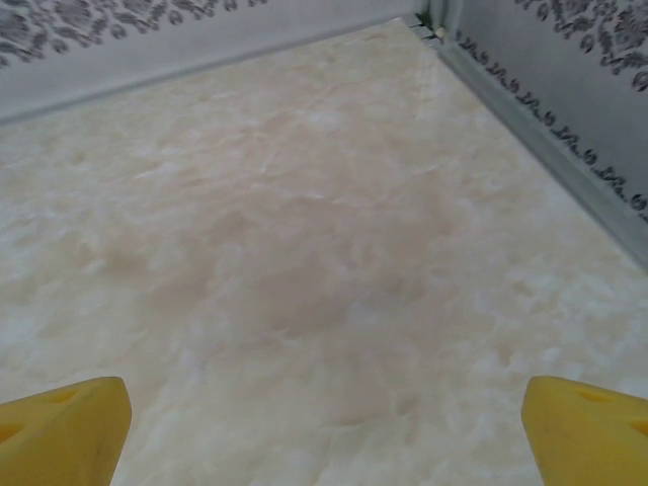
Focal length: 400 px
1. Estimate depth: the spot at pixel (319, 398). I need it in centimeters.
About 23.3 cm
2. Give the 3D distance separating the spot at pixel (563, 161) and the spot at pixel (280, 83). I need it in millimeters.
About 274 mm
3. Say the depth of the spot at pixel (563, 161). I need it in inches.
About 12.8 in
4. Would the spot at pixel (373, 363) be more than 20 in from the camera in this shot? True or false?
False
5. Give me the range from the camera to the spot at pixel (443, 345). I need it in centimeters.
About 24.5 cm
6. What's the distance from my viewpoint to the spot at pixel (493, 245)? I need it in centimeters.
About 28.3 cm
